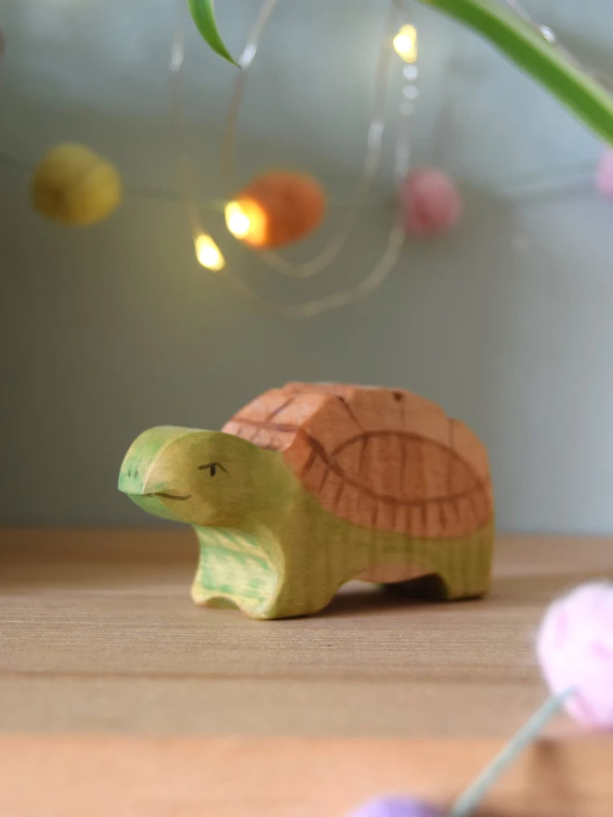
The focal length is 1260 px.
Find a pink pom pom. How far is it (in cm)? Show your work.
Location: (429, 201)
Endpoints: (425, 168), (432, 234)
Apparent size = √((432 − 425)² + (234 − 168)²) = 66 px
True size ≈ 1.6 cm
Depth = focal length × true size ÷ apparent size = 1260 × 1.6 ÷ 66 = 30.5 cm
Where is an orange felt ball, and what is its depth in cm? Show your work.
Location: (277, 209)
Endpoints: (228, 225), (324, 193)
Apparent size = √((324 − 228)² + (225 − 193)²) = 101 px
True size ≈ 2.4 cm
Depth = focal length × true size ÷ apparent size = 1260 × 2.4 ÷ 101 = 29.9 cm
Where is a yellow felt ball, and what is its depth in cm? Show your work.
Location: (75, 185)
Endpoints: (32, 179), (121, 192)
Apparent size = √((121 − 32)² + (192 − 179)²) = 90 px
True size ≈ 2.1 cm
Depth = focal length × true size ÷ apparent size = 1260 × 2.1 ÷ 90 = 29.4 cm
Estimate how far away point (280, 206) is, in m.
0.299
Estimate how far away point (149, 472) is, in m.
0.212
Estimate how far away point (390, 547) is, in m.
0.231
